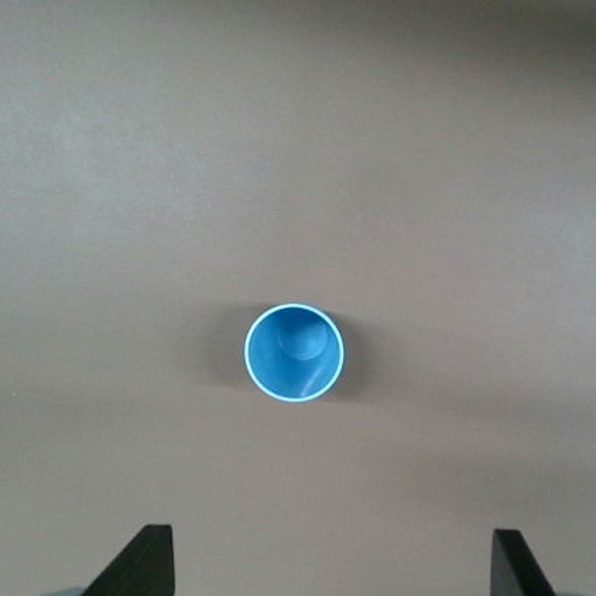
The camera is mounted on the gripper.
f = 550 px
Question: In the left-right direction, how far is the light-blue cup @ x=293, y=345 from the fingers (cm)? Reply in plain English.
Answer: The side offset from the fingertips to the light-blue cup @ x=293, y=345 works out to 6.4 cm to the left.

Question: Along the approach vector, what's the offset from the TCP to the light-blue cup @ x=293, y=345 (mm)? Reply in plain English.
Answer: The approach-axis offset between the TCP and the light-blue cup @ x=293, y=345 is 376 mm.

